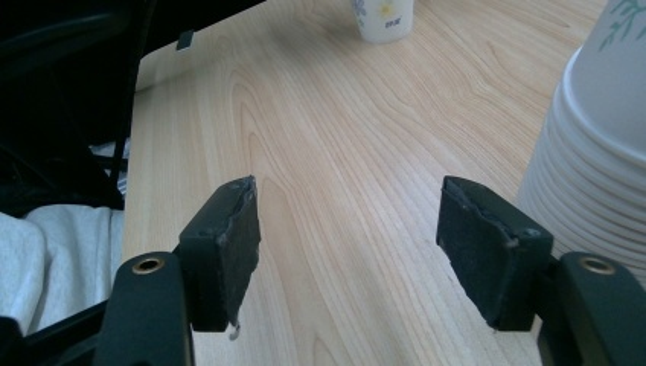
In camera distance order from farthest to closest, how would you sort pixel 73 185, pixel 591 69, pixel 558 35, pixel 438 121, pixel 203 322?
pixel 73 185
pixel 558 35
pixel 438 121
pixel 591 69
pixel 203 322

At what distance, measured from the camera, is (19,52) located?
289 millimetres

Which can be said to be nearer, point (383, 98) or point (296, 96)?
point (383, 98)

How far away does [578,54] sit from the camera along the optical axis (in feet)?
0.35

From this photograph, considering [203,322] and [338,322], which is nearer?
[203,322]

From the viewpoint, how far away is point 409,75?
29.2cm

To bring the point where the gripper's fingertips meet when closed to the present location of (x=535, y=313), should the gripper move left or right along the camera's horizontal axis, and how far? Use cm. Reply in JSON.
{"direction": "right", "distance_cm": 3.6}

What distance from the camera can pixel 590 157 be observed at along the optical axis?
0.326 feet

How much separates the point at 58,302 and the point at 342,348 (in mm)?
201

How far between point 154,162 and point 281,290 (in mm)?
192

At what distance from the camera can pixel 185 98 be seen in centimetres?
36.6

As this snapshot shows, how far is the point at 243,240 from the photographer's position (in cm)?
8.2

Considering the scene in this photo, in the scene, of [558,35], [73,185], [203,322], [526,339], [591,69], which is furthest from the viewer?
[73,185]

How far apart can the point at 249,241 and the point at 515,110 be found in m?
0.23

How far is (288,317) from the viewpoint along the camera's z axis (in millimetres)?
192

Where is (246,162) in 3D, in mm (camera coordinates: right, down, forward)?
(-64, -17, 279)

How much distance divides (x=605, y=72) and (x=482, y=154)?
0.451 feet

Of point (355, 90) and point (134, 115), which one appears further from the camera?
point (134, 115)

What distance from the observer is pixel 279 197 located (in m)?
0.25

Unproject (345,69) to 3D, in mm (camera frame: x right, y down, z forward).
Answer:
(22, -110, 322)

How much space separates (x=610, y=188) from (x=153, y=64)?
0.49m

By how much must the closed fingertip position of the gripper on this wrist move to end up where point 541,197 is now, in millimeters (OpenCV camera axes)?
(79, -1, 20)

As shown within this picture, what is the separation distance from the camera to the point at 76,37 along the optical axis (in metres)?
0.30

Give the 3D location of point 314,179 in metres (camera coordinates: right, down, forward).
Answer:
(-0.006, -0.003, 0.249)

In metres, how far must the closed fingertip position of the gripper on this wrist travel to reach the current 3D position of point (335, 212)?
0.12

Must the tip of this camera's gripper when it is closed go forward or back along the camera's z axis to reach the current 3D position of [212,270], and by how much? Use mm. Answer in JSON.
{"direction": "back", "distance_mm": 45}

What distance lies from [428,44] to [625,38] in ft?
0.81
